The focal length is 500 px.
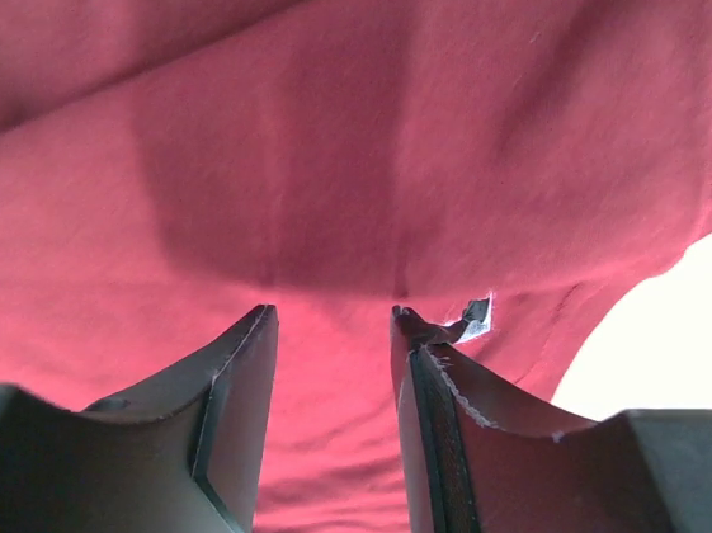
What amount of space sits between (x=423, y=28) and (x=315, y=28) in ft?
0.09

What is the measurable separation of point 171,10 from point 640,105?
12.8 centimetres

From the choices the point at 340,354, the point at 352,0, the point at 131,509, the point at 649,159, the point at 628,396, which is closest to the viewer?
the point at 131,509

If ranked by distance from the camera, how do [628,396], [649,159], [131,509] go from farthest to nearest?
[628,396] > [649,159] > [131,509]

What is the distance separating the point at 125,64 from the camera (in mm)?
124

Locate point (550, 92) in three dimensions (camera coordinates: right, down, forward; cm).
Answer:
(5.3, -4.8, 13.7)

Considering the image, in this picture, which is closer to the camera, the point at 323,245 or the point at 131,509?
the point at 131,509

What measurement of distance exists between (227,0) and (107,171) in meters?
0.06

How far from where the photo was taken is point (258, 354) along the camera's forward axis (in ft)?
0.36

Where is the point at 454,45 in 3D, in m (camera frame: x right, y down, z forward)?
(0.025, -0.057, 0.127)

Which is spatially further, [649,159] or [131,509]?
[649,159]

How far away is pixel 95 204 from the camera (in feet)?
0.49

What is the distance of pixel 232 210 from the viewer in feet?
0.51

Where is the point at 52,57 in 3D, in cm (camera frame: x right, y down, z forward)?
(-7.7, -5.3, 12.1)

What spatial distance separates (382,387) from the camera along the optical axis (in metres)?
0.22

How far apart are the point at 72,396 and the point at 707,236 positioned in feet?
0.83

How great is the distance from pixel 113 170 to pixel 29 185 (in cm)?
2.6

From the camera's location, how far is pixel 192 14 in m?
0.12

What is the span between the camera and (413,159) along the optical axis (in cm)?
14.7

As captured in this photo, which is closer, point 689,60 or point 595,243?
point 689,60

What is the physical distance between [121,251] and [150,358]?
0.05m

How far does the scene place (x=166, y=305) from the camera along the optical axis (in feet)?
0.58

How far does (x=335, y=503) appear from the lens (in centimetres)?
27.9
